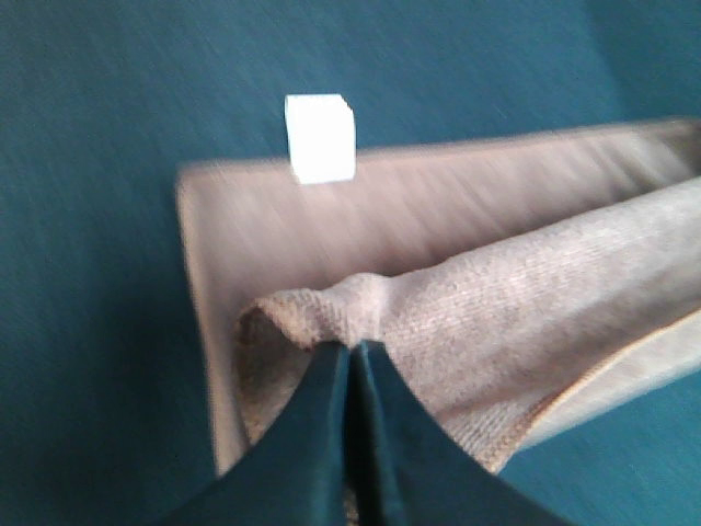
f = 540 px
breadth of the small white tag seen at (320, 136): 3.4cm.
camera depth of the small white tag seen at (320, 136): 25.9cm.
